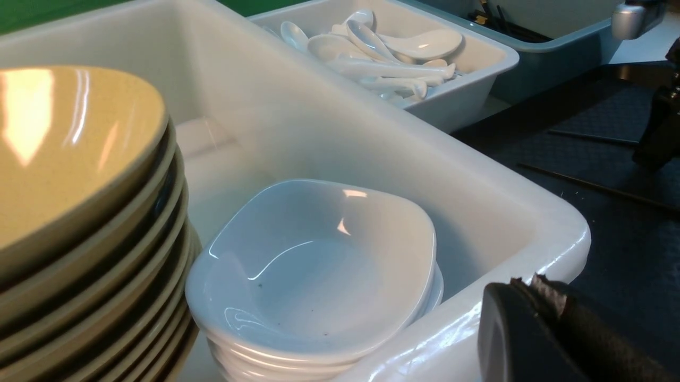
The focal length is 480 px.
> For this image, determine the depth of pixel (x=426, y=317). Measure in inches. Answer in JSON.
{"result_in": 7.9}
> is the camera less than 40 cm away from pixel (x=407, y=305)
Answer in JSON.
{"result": true}
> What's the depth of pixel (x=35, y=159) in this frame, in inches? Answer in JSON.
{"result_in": 11.6}
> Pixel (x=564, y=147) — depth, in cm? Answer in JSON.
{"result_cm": 51.4}
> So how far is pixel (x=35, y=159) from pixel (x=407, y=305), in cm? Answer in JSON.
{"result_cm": 23.8}
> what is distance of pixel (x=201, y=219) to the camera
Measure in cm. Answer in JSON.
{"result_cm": 46.5}
